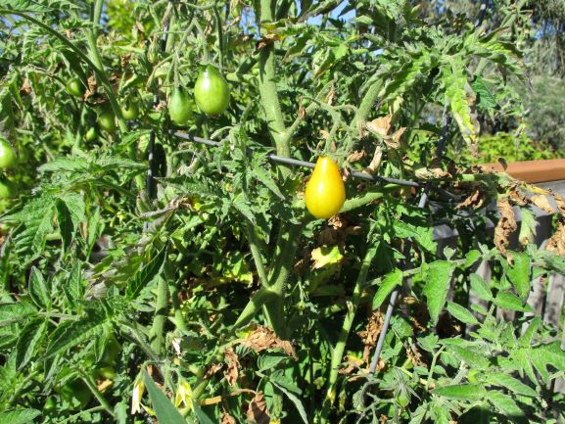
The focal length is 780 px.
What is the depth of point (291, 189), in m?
0.65
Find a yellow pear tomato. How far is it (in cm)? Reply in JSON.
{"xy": [325, 189], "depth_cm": 58.2}
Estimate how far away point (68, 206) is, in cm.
59.7
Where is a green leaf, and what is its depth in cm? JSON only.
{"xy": [459, 99], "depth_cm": 54.9}
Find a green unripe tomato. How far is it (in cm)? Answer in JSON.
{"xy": [211, 91], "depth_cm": 64.1}
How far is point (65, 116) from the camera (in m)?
0.84
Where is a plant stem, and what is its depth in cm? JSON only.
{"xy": [345, 333], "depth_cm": 72.1}
